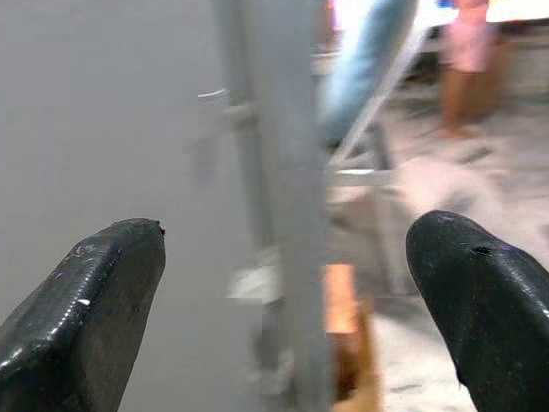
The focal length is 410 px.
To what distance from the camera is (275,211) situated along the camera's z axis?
0.954 ft

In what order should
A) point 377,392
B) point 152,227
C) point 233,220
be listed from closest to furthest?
point 152,227 < point 233,220 < point 377,392

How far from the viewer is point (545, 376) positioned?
0.200 ft

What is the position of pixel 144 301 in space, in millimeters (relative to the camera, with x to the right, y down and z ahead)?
(-29, 21, 88)

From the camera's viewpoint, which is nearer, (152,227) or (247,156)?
(152,227)

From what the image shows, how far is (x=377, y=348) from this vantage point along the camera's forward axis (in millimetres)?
1030

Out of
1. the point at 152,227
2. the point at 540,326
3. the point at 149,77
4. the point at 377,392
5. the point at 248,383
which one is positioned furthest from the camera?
the point at 377,392

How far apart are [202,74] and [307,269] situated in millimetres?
169

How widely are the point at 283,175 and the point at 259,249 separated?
6.7 centimetres

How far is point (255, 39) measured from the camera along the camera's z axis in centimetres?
22.4

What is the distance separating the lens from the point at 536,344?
0.062 meters

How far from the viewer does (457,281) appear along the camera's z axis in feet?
0.266

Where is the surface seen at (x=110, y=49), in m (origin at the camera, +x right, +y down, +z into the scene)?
(-0.094, -0.089, 0.229)

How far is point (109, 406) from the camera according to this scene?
7.1 cm

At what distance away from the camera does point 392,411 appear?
89.6cm

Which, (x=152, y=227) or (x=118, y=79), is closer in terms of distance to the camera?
(x=152, y=227)

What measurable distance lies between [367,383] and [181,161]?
2.715 feet

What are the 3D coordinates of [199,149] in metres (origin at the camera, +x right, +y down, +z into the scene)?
(-0.049, -0.037, 0.263)

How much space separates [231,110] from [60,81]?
0.104m

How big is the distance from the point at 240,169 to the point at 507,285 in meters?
0.216

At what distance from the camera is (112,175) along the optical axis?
0.908 ft

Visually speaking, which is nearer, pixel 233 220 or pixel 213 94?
pixel 213 94

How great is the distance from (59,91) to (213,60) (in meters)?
0.098
